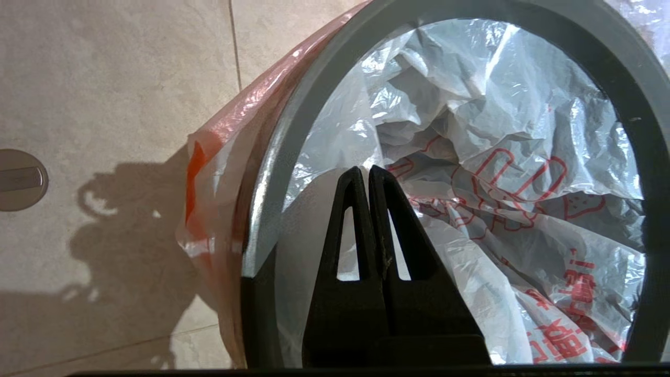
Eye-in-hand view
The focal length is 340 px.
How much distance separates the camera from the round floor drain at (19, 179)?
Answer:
I'd estimate 0.327 m.
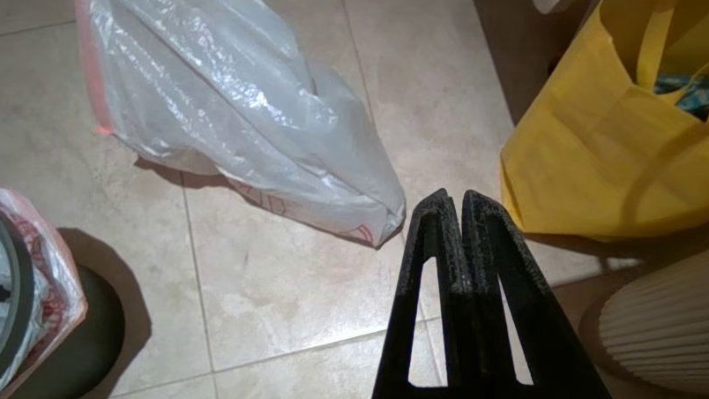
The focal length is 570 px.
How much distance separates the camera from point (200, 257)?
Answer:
I'd estimate 0.855 m.
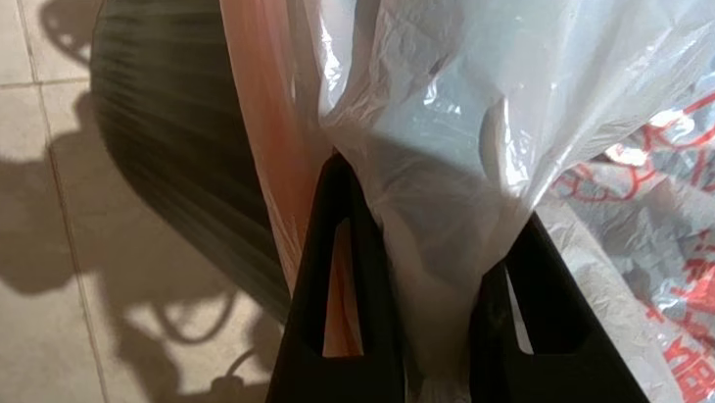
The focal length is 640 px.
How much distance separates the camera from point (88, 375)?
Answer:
I'd estimate 0.508 m.
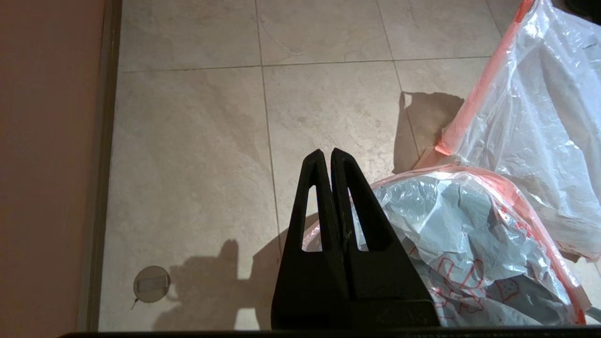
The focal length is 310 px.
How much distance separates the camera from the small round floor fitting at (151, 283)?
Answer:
I'd estimate 0.523 m.
